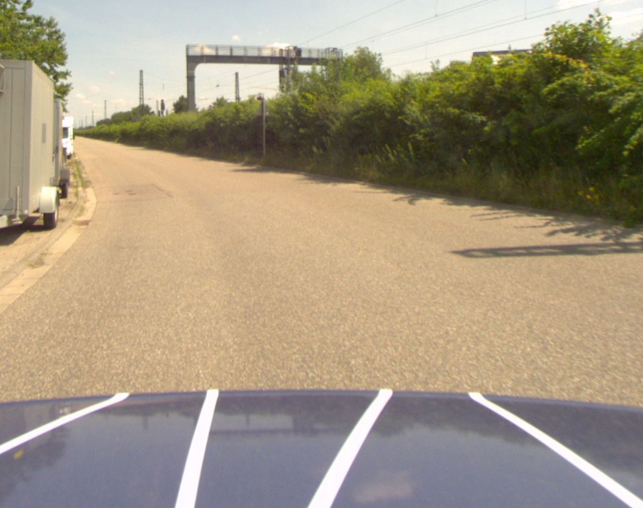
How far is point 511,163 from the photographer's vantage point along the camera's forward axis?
10762 millimetres

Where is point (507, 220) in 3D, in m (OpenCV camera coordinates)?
(3.00, -0.64, 9.56)

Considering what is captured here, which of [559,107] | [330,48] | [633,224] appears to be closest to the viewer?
[633,224]

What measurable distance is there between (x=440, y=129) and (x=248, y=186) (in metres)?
5.41

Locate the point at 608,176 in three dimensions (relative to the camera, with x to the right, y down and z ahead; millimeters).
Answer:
(4574, -1356, 9518)

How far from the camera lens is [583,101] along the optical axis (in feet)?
31.2

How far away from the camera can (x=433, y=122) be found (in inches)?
508

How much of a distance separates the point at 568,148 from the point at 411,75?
5.43 metres

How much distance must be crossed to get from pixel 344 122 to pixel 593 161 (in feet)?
26.7

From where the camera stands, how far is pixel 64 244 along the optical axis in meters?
7.70

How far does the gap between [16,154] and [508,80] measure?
9859mm

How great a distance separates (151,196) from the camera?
1313cm

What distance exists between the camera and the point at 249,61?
45.8 m

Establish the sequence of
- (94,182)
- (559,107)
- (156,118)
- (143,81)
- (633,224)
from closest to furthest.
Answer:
(633,224), (559,107), (94,182), (156,118), (143,81)

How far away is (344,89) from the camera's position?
17921 mm

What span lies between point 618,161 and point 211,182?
420 inches

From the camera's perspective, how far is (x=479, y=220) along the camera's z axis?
31.1 feet

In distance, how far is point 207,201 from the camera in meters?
12.0

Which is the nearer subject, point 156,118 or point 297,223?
point 297,223

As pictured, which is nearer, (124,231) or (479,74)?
(124,231)

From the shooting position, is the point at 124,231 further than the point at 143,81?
No

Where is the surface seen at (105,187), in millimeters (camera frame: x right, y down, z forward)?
(-6791, -1908, 15139)

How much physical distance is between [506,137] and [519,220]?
213 cm
